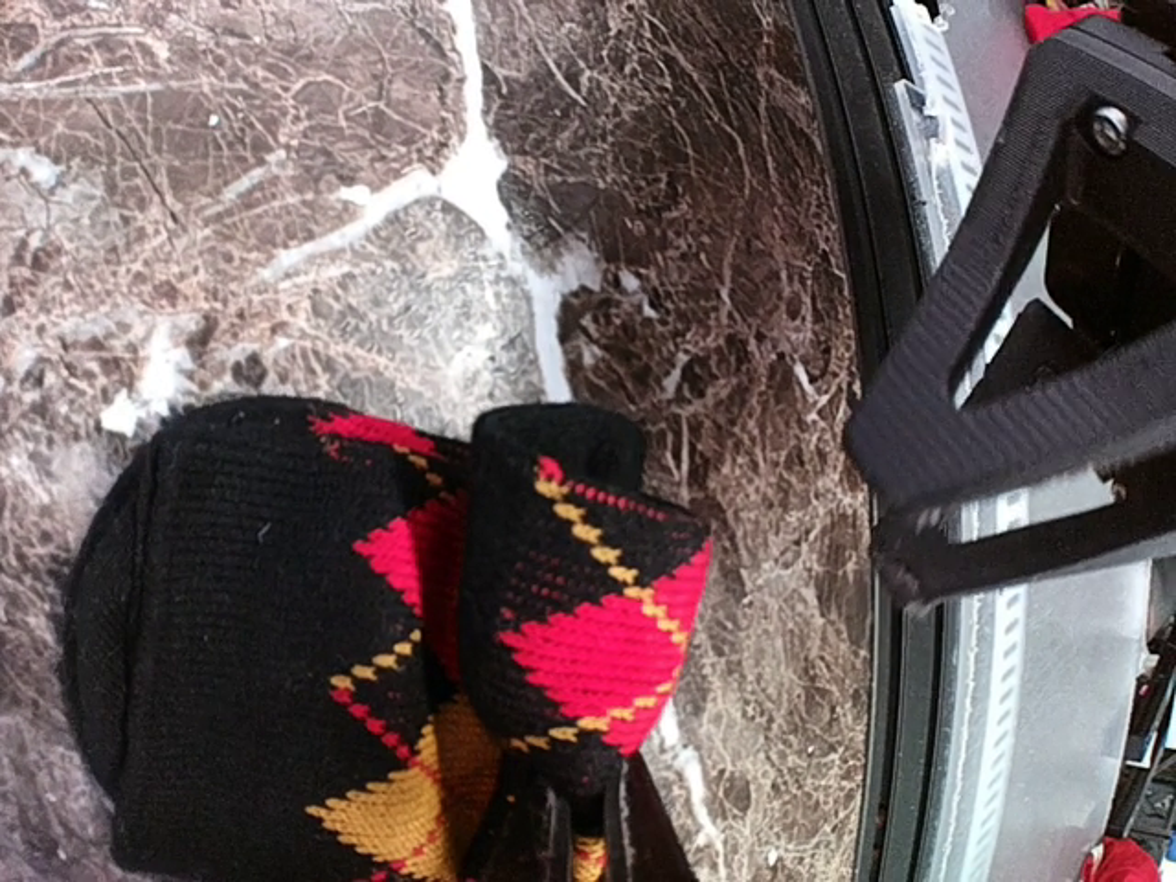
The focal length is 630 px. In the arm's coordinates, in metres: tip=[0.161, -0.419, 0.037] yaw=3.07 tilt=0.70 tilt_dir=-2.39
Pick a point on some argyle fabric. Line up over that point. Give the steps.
Argyle fabric: pixel (337, 607)
Spot straight below the gripper: (522, 727)
Error right in the picture ≈ -0.036 m
Error up in the picture ≈ 0.029 m
Picture right, in the arm's axes = (cos(yaw), sin(yaw)) = (cos(3.07), sin(3.07)) = (-0.997, 0.072)
Picture up, in the arm's axes = (-sin(yaw), cos(yaw)) = (-0.072, -0.997)
Move = error right * picture right + error up * picture up = -0.036 * (-0.997, 0.072) + 0.029 * (-0.072, -0.997) = (0.034, -0.032) m
New position = tip + move = (0.161, -0.419) + (0.034, -0.032) = (0.195, -0.451) m
Length of the move = sqrt(0.034^2 + (-0.032)^2) = 0.047 m
Already lined up (within 0.02 m)? 0.047 >= 0.02, so no
